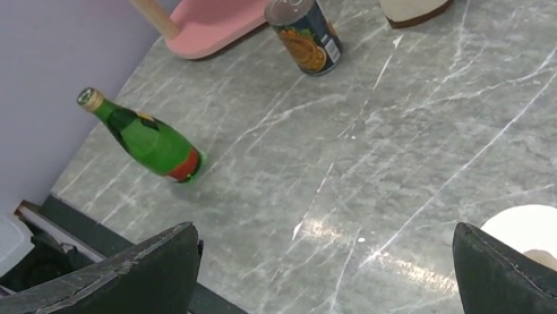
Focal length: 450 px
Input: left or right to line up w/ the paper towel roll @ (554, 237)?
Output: right
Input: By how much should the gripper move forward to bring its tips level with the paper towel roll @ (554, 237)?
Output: 0.106 meters
